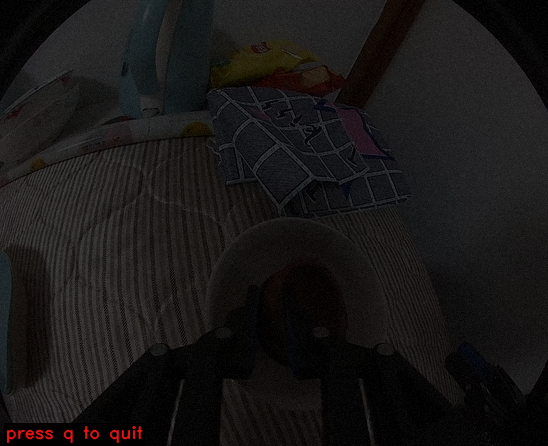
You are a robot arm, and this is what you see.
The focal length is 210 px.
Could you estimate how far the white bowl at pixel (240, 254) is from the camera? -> Depth: 5.2 inches.
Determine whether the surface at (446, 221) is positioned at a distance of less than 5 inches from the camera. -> No.
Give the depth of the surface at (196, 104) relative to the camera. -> 9.9 inches or so.
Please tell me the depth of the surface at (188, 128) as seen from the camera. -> The depth is 8.7 inches.
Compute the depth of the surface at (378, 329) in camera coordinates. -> It's 4.9 inches away.
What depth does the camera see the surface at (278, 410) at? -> The camera is 5.0 inches from the surface at (278, 410).
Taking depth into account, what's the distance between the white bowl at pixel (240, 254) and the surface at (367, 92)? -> I'd say 20.9 inches.
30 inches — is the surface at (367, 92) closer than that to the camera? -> Yes.
